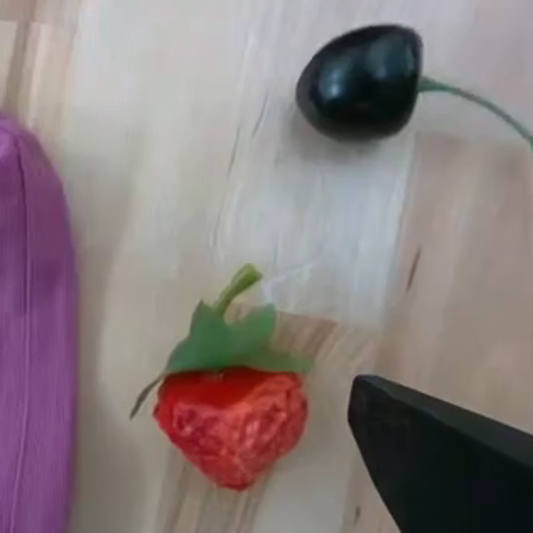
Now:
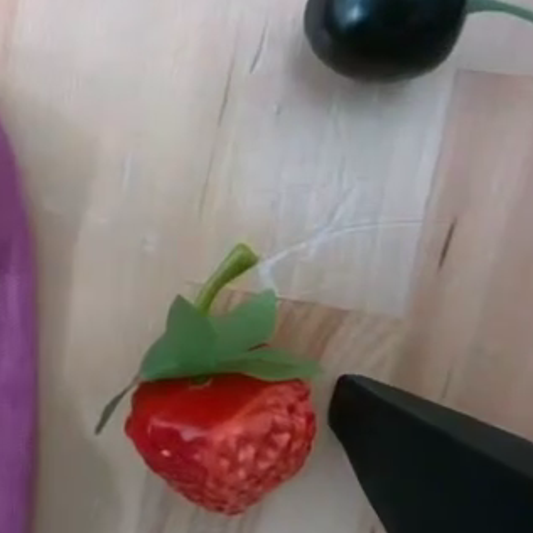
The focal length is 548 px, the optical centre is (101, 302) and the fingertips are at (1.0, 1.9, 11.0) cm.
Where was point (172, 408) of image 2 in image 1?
[193, 393]
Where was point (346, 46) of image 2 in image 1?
[328, 114]
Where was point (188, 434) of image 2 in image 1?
[205, 413]
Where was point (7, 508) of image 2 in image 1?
[53, 482]
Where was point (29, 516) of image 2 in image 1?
[70, 490]
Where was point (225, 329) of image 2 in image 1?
[236, 331]
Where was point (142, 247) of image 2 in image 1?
[165, 272]
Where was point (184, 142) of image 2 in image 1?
[201, 187]
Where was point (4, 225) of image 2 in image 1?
[55, 249]
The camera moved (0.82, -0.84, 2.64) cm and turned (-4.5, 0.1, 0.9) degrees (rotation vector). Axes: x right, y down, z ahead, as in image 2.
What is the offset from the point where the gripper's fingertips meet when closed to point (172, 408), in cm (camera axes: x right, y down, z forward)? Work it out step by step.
Match in image 1: (193, 393)
Lens distortion: small
Corrected for the turn = (193, 393) rotated by (4.5, -0.1, -0.9) degrees = (192, 348)
Parallax in y = 348 - 408 = -60 px
Pixels from centre = 348 - 302 = 46 px
Depth = (focal length × move down - pixels from centre × move ahead) / parallax = (548 × (-0.84) - 46 × 2.64) / (-60) = (-460.32 - 121.44) / (-60) = -581.76 / (-60) = 9.7 cm
Right of the camera = (x - centre x) × depth / focal length = (172 - 101) × 9.7 / 548 = 1.3 cm
Down from the camera = (y - centre y) × depth / focal length = (408 - 302) × 9.7 / 548 = 1.9 cm
Offset = (right, down, depth) - fingertips = (1.3, 1.9, 9.7) - (1.0, 1.9, 11.0) = (0.3, 0.0, -1.3) cm
Between the fingers? yes
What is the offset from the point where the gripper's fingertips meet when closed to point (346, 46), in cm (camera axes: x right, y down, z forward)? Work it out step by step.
Match in image 1: (328, 114)
Lens distortion: small, but the shift is too small to rely on once the turn is undone
Estimated depth ≈ 9.8 cm
Right of the camera = (x - centre x) × depth / focal length = (346 - 101) × 9.8 / 548 = 4.4 cm
Down from the camera = (y - centre y) × depth / focal length = (46 - 302) × 9.8 / 548 = -4.6 cm
Offset = (right, down, depth) - fingertips = (4.4, -4.6, 9.8) - (1.0, 1.9, 11.0) = (3.4, -6.5, -1.2) cm
Between the fingers? no
